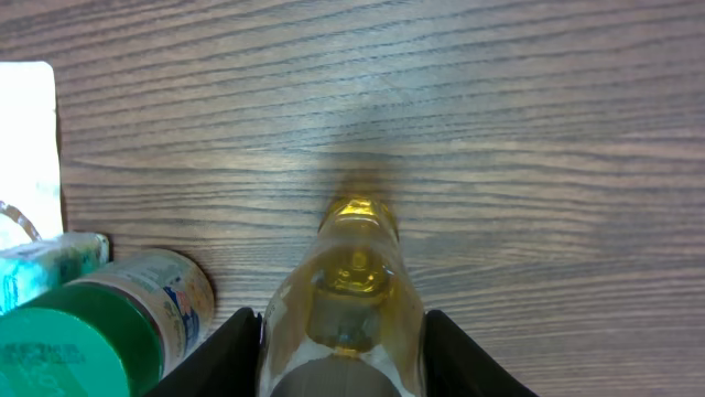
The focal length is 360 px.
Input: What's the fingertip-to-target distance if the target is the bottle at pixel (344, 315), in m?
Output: 0.010m
